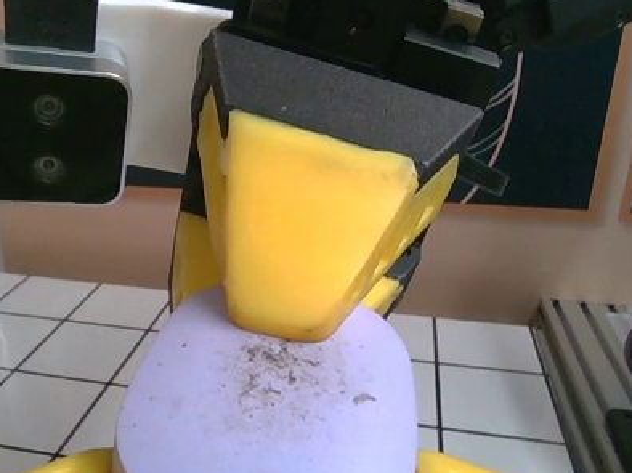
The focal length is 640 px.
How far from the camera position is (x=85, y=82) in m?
0.157

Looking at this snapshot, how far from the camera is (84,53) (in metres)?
0.163

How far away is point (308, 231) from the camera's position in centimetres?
10.2

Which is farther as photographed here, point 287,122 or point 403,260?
point 403,260

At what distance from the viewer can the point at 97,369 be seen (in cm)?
59.6

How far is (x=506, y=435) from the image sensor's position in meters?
0.535

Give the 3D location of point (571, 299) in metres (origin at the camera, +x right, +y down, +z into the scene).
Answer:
(0.295, 0.073, 0.764)

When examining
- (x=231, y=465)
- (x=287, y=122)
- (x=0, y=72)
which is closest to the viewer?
(x=231, y=465)

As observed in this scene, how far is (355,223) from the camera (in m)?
0.103

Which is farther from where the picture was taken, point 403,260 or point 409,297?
point 409,297

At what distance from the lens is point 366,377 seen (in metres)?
0.091

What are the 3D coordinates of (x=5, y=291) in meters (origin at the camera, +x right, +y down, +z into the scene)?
(-0.377, 0.066, 0.737)

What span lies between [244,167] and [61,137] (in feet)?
0.272

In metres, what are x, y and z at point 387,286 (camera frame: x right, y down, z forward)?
(0.017, 0.012, 0.158)

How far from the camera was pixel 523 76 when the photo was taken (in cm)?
68.0

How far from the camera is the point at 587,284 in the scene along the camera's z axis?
29.73 inches

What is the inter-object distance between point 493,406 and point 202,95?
50.0cm

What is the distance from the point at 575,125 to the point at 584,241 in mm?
132

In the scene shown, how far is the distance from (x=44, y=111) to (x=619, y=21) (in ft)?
0.701

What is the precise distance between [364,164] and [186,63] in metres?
0.093

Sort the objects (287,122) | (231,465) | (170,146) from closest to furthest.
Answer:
(231,465)
(287,122)
(170,146)

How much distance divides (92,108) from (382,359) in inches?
4.25

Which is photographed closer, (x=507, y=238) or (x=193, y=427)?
(x=193, y=427)
